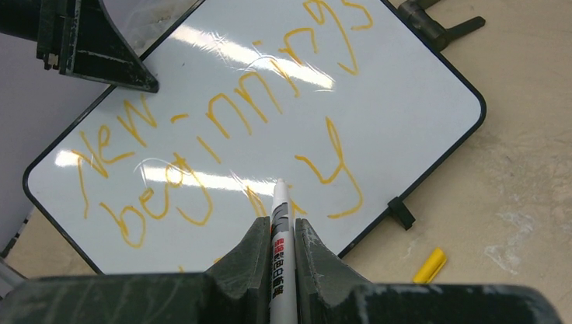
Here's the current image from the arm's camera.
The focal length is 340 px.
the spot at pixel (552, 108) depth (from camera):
0.349 m
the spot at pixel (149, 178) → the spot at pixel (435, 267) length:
0.302 m
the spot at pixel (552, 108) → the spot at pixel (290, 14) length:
0.293 m
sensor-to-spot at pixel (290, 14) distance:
0.353 m
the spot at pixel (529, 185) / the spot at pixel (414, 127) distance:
0.125 m
